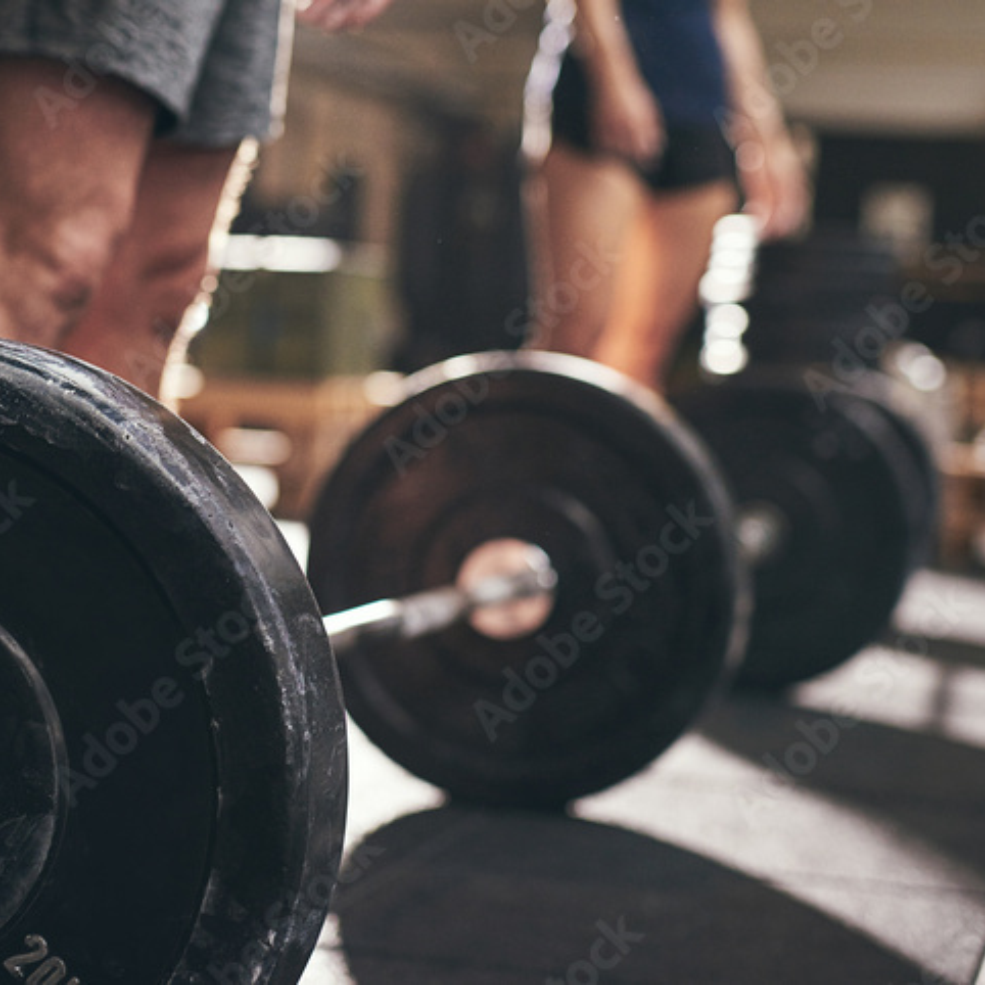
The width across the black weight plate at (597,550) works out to 0.46 metres.
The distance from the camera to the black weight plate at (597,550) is 2.41 metres.
